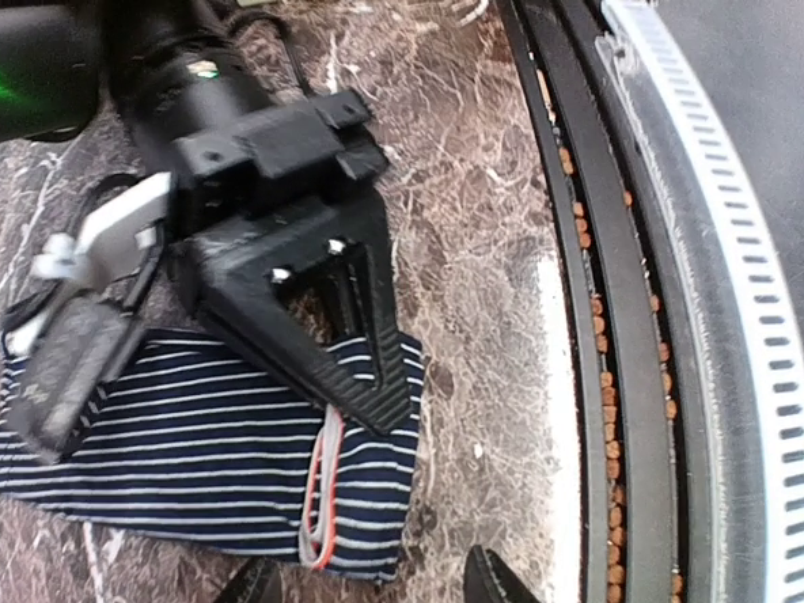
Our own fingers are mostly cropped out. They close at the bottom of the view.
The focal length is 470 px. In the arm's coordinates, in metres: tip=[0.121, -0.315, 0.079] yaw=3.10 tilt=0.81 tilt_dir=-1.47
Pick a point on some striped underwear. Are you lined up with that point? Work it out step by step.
Striped underwear: at (205, 454)
Spot straight below the gripper: (400, 547)
Gap right in the image ≈ -0.081 m
Gap up in the image ≈ 0.036 m
Image right, in the arm's axes = (cos(yaw), sin(yaw)) = (cos(3.10), sin(3.10)) = (-0.999, 0.042)
Image up, in the arm's axes = (-sin(yaw), cos(yaw)) = (-0.042, -0.999)
Move = gap right * image right + gap up * image up = -0.081 * (-0.999, 0.042) + 0.036 * (-0.042, -0.999) = (0.079, -0.039) m
Goal = tip + move = (0.121, -0.315) + (0.079, -0.039) = (0.200, -0.354) m
Distance to move = sqrt(0.079^2 + (-0.039)^2) = 0.088 m
Lined up (within 0.02 m)? 0.088 >= 0.02, so no
